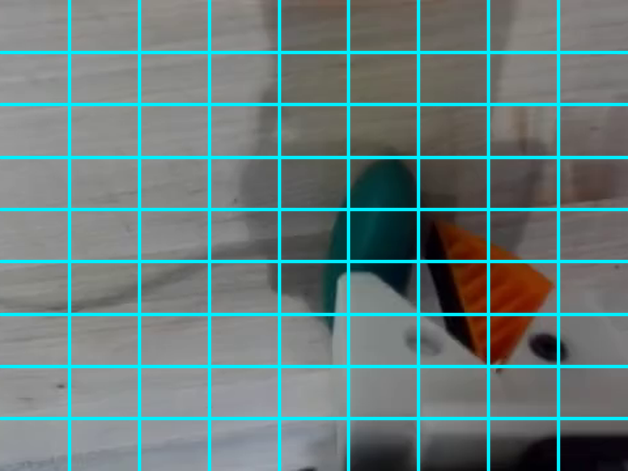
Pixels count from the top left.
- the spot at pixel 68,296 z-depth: 19 cm
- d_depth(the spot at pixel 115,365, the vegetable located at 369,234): 4 cm
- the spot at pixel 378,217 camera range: 18 cm
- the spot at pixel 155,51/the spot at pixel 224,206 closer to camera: the spot at pixel 155,51
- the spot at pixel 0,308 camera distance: 19 cm
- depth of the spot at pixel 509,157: 18 cm
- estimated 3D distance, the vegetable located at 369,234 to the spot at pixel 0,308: 15 cm
